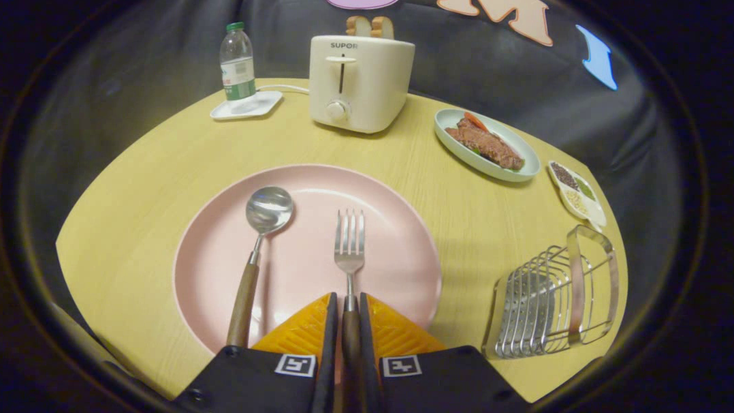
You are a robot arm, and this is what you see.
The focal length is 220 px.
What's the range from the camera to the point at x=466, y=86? 0.499 m
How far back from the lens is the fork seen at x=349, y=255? 0.176 m
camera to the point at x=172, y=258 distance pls 0.152 m
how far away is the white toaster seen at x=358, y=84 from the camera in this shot 0.247 m
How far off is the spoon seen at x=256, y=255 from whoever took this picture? 0.149 m
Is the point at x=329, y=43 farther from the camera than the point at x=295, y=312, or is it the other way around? the point at x=329, y=43
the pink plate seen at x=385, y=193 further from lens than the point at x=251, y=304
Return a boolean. true
